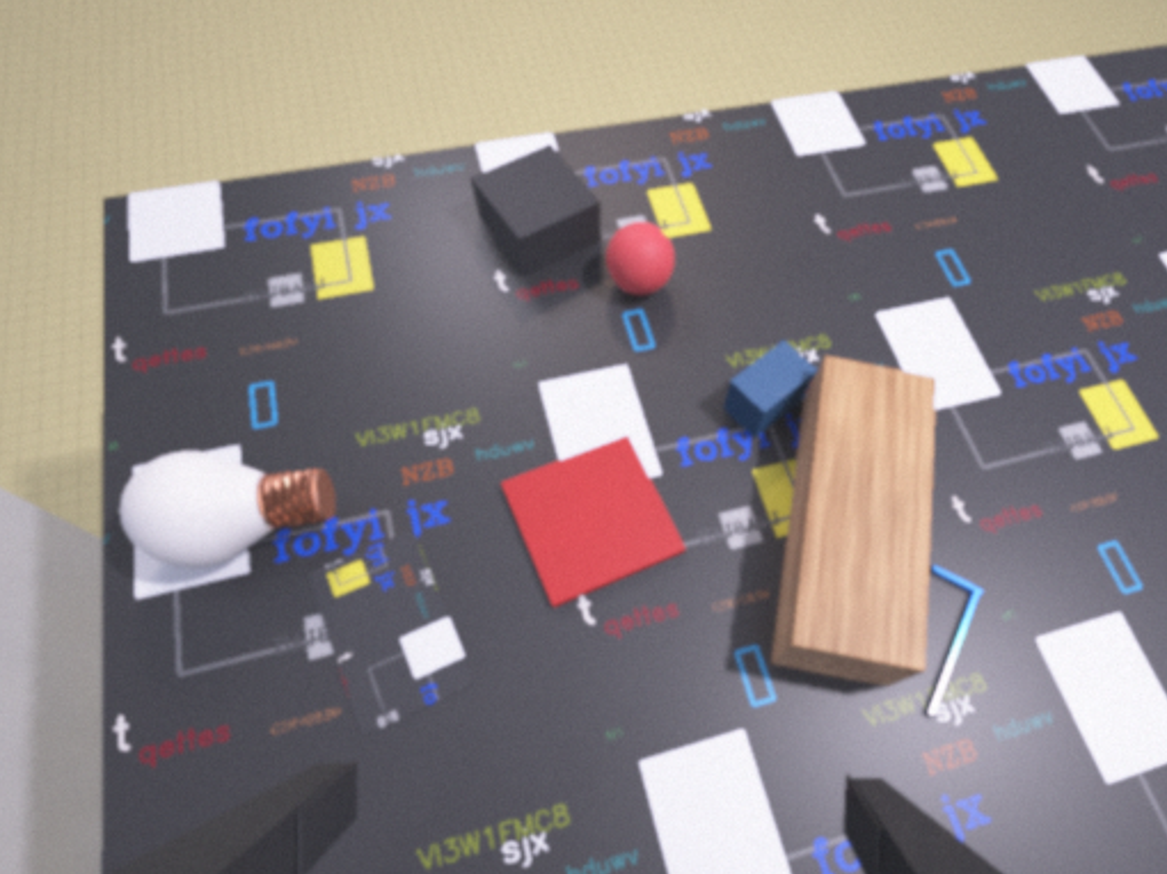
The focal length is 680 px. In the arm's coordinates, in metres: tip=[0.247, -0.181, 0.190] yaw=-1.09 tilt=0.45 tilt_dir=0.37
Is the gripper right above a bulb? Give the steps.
Bulb: pixel (216, 506)
Where the gripper would land: (611, 797)
Error right in the image ≈ -0.179 m
Error up in the image ≈ 0.115 m
Image right, in the arm's axes = (cos(yaw), sin(yaw)) = (cos(-1.09), sin(-1.09)) = (0.462, -0.887)
Image up, in the arm's axes = (-sin(yaw), cos(yaw)) = (0.887, 0.462)
Move = error right * image right + error up * image up = -0.179 * (0.462, -0.887) + 0.115 * (0.887, 0.462) = (0.019, 0.212) m
New position = tip + move = (0.247, -0.181) + (0.019, 0.212) = (0.266, 0.031) m
Length of the move = sqrt(0.019^2 + 0.212^2) = 0.213 m
Lined up (within 0.02 m)? 0.213 >= 0.02, so no
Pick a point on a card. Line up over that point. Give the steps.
Card: pixel (390, 632)
Where the gripper would land: (611, 797)
Error right in the image ≈ -0.111 m
Error up in the image ≈ 0.071 m
Image right, in the arm's axes = (cos(yaw), sin(yaw)) = (cos(-1.09), sin(-1.09)) = (0.462, -0.887)
Image up, in the arm's axes = (-sin(yaw), cos(yaw)) = (0.887, 0.462)
Move = error right * image right + error up * image up = -0.111 * (0.462, -0.887) + 0.071 * (0.887, 0.462) = (0.012, 0.131) m
New position = tip + move = (0.247, -0.181) + (0.012, 0.131) = (0.259, -0.050) m
Length of the move = sqrt(0.012^2 + 0.131^2) = 0.132 m
Lined up before the move (within 0.02 m)? 0.132 >= 0.02, so no
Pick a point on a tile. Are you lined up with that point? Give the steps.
Tile: pixel (591, 520)
Where the gripper would land: (611, 797)
Error right in the image ≈ -0.018 m
Error up in the image ≈ 0.132 m
Image right, in the arm's axes = (cos(yaw), sin(yaw)) = (cos(-1.09), sin(-1.09)) = (0.462, -0.887)
Image up, in the arm's axes = (-sin(yaw), cos(yaw)) = (0.887, 0.462)
Move = error right * image right + error up * image up = -0.018 * (0.462, -0.887) + 0.132 * (0.887, 0.462) = (0.109, 0.077) m
New position = tip + move = (0.247, -0.181) + (0.109, 0.077) = (0.356, -0.104) m
Length of the move = sqrt(0.109^2 + 0.077^2) = 0.133 m
Lined up (within 0.02 m)? 0.133 >= 0.02, so no
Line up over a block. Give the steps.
Block: pixel (859, 527)
Where the gripper would land: (611, 797)
Error right in the image ≈ 0.109 m
Error up in the image ≈ 0.119 m
Image right, in the arm's axes = (cos(yaw), sin(yaw)) = (cos(-1.09), sin(-1.09)) = (0.462, -0.887)
Image up, in the arm's axes = (-sin(yaw), cos(yaw)) = (0.887, 0.462)
Move = error right * image right + error up * image up = 0.109 * (0.462, -0.887) + 0.119 * (0.887, 0.462) = (0.156, -0.042) m
New position = tip + move = (0.247, -0.181) + (0.156, -0.042) = (0.403, -0.223) m
Length of the move = sqrt(0.156^2 + (-0.042)^2) = 0.162 m
Lined up before the move (within 0.02 m)? 0.162 >= 0.02, so no
